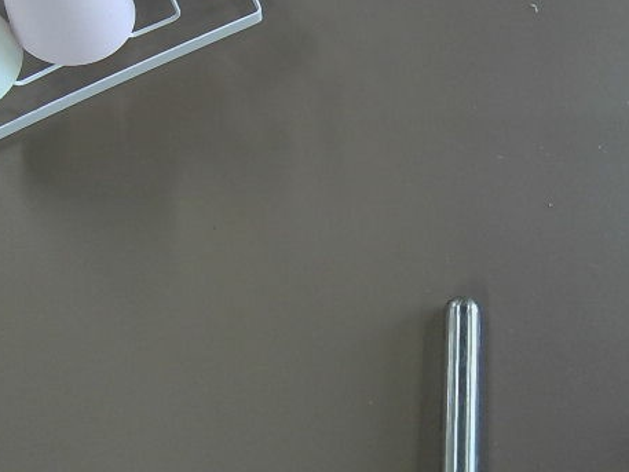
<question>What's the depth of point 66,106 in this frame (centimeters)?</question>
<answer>It's about 46.7 centimeters away.</answer>
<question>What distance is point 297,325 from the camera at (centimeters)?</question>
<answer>That's 44.6 centimeters.</answer>
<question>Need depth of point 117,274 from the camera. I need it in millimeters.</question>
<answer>Point 117,274 sits about 450 millimeters away.</answer>
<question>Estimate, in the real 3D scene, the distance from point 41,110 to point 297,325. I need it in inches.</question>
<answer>9.5 inches</answer>
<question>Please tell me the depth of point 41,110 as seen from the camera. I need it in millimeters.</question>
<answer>Its depth is about 460 millimeters.</answer>
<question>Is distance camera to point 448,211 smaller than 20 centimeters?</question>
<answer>No</answer>
